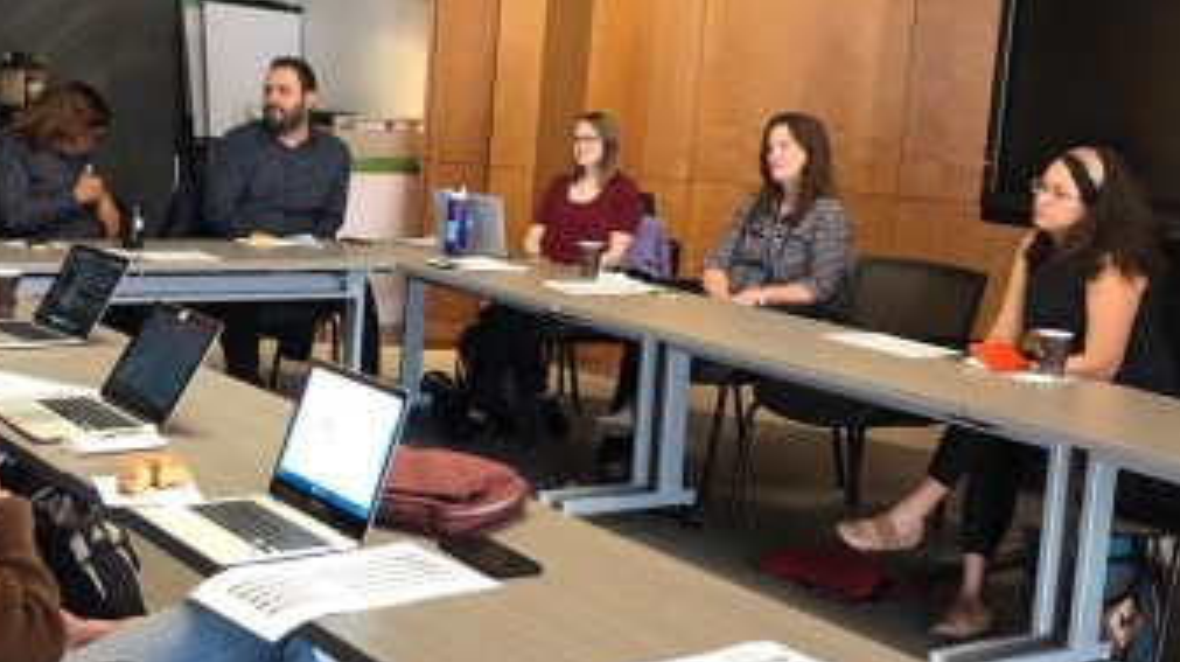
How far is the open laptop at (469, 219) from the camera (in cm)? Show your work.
Opposite edges: (434, 223), (505, 223)
Actual span ≈ 25.7 cm
Span in pixels = 505 - 434 = 71 px
Focal length ≈ 1660 px
Depth = focal length · actual span / span in pixels = 1660 · 25.7 / 71 = 600.9 cm
